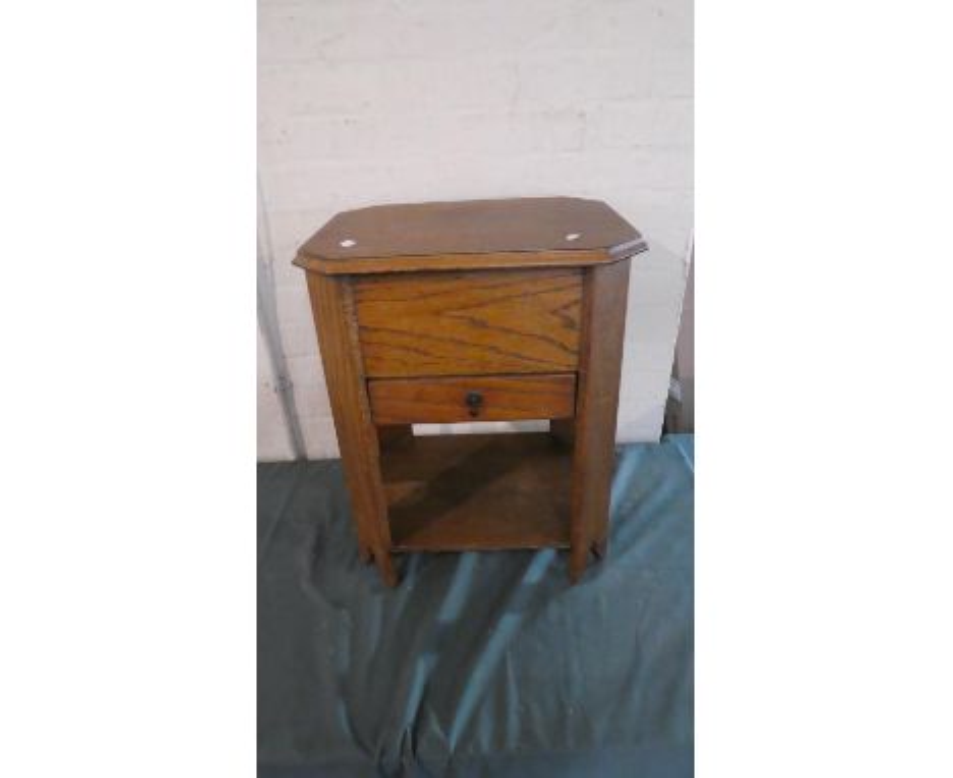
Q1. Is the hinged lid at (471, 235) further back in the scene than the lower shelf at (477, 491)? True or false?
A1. False.

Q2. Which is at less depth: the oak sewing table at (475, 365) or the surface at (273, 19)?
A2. The oak sewing table at (475, 365).

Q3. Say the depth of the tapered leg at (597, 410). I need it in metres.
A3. About 0.849 metres.

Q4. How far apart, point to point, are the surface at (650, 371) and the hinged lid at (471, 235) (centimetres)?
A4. About 62.3 centimetres.

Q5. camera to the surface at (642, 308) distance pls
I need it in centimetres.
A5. About 118.6 centimetres.

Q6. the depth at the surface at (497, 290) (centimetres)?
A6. About 76.6 centimetres.

